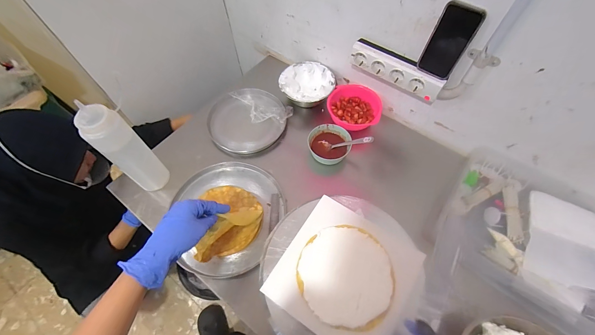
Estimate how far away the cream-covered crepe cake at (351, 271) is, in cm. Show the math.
Edges: (349, 225), (349, 330)
Real span across the view ≈ 18.3 cm
Apparent span = 330 − 225 = 105 px
Focal length ≈ 260 px
Depth = focal length × real span / apparent span = 260 × 18.3 / 105 = 45.3 cm
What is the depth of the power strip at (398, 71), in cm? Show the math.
Edges: (352, 48), (439, 92)
Real span across the view ≈ 24.3 cm
Apparent span = √((439 − 352)² + (92 − 48)²) = 97 px
Depth = focal length × real span / apparent span = 260 × 24.3 / 97 = 65.1 cm
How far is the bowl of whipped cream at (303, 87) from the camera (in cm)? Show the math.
Edges: (278, 83), (336, 83)
Real span across the view ≈ 18.0 cm
Apparent span = 336 − 278 = 58 px
Depth = focal length × real span / apparent span = 260 × 18.0 / 58 = 80.7 cm
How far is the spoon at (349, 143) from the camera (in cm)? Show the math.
Edges: (318, 143), (374, 138)
Real span across the view ≈ 15.0 cm
Apparent span = √((374 − 318)² + (143 − 138)²) = 56 px
Depth = focal length × real span / apparent span = 260 × 15.0 / 56 = 69.6 cm
